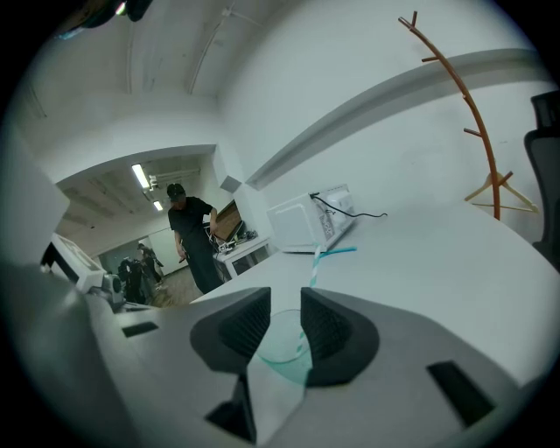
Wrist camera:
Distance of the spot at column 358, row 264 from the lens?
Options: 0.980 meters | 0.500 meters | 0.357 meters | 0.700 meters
0.357 meters
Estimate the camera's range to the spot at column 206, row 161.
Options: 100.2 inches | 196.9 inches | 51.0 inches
100.2 inches
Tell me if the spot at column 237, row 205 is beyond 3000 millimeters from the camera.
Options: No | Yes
No
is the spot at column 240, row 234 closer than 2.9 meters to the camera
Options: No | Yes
Yes
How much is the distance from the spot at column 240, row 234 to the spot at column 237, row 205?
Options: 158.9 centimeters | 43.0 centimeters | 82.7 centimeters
43.0 centimeters
